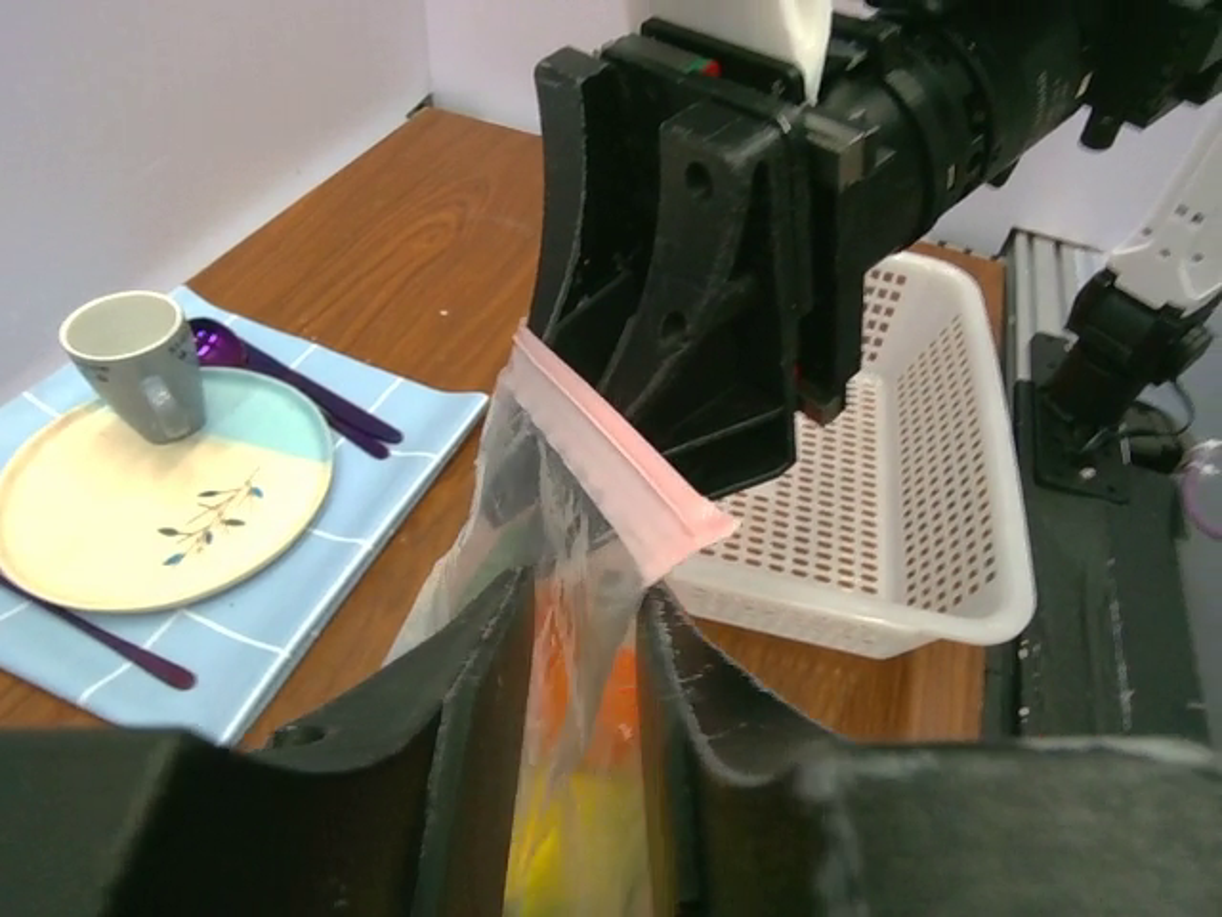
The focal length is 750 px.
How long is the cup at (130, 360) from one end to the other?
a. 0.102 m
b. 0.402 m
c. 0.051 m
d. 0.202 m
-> a.
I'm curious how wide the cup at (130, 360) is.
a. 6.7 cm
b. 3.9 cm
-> a.
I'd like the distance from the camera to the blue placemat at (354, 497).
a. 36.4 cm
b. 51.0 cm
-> b.
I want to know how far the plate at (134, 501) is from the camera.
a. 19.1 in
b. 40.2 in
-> a.
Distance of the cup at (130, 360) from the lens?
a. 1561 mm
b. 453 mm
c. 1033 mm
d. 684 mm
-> b.
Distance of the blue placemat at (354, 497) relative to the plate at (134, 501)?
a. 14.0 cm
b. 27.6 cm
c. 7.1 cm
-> a.
